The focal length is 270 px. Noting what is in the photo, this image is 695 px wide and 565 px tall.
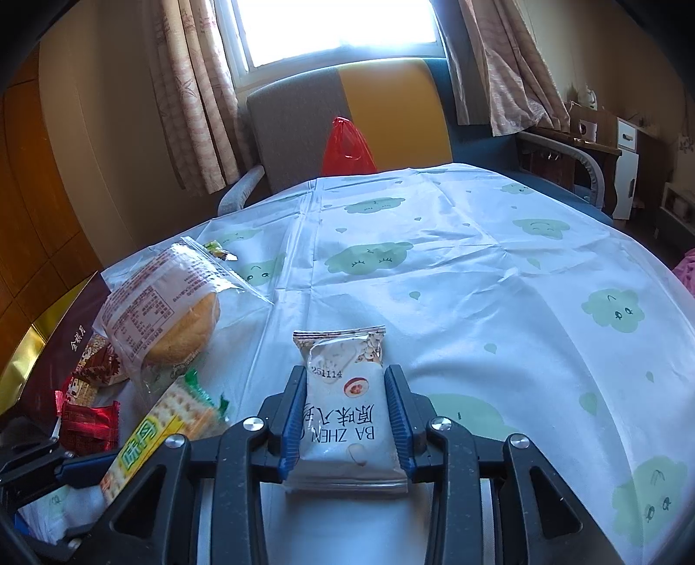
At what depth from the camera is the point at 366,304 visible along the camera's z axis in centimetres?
17.2

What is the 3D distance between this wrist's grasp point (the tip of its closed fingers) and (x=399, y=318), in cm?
5.1

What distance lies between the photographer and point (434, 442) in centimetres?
7.2

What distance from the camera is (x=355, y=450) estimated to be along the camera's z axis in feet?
0.29

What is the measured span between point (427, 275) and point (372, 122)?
95.2 cm

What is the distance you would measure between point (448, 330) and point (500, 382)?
0.04 meters

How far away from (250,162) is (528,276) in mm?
1168

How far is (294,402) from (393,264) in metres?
0.14

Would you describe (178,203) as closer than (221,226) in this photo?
No

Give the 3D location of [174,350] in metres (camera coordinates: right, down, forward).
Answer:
(-0.102, 0.028, 0.136)

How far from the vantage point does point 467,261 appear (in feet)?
0.61

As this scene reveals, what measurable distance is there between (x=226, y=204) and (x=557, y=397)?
2.323 ft

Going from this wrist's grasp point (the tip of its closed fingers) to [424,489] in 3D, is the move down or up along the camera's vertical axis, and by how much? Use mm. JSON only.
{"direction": "down", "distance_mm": 36}

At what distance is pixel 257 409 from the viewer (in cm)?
12.6

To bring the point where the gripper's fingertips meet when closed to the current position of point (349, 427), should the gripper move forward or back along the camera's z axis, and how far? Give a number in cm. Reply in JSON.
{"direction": "back", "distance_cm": 3.3}

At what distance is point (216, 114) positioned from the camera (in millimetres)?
799

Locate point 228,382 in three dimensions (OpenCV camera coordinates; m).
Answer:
(-0.069, 0.046, 0.143)

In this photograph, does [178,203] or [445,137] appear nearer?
[445,137]

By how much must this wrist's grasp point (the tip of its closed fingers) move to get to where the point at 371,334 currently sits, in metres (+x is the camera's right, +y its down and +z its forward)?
(0.013, -0.020, 0.011)

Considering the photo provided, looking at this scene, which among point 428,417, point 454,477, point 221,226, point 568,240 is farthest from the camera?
point 221,226

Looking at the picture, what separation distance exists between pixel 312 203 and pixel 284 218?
50 millimetres

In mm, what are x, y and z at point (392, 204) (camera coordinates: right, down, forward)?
(56, -116, 296)

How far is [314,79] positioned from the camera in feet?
2.51

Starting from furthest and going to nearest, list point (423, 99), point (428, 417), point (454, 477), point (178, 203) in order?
point (178, 203) > point (423, 99) > point (428, 417) > point (454, 477)

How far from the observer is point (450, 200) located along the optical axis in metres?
0.28

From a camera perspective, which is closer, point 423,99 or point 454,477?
point 454,477

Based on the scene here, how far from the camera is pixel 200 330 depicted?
151 mm
